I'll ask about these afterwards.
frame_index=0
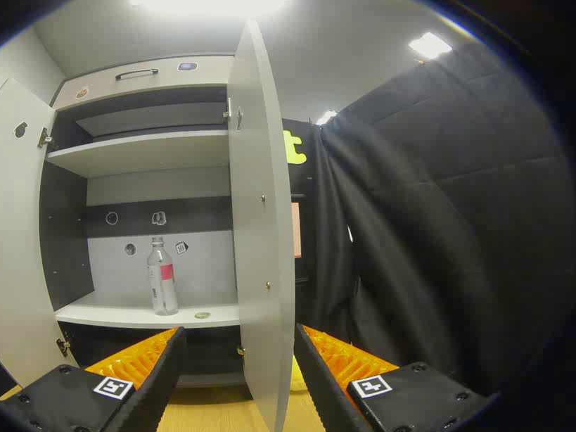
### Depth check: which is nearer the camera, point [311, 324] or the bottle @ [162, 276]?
bottle @ [162, 276]

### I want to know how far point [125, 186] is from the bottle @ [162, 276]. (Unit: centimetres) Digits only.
38.2

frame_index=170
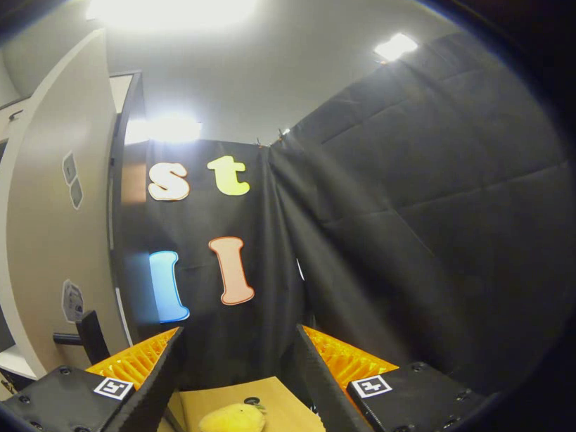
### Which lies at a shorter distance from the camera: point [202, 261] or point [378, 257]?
point [378, 257]

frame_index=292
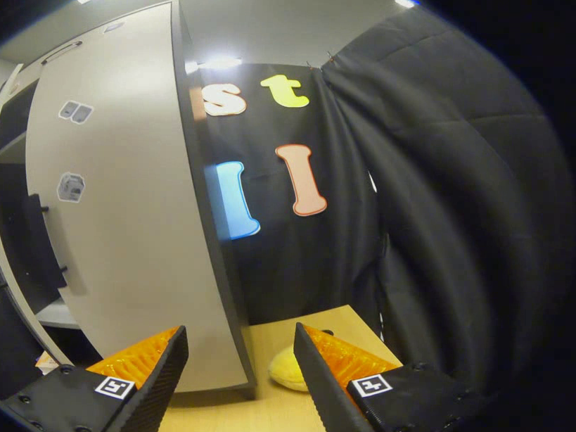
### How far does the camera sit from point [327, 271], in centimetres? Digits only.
94.2

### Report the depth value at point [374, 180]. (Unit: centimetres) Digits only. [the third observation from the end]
103.8

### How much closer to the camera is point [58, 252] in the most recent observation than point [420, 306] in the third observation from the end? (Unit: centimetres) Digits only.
54.6

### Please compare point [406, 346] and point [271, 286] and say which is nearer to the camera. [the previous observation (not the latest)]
point [406, 346]

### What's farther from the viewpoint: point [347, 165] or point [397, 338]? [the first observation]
point [347, 165]

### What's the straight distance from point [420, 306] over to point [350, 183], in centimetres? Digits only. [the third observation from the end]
79.4

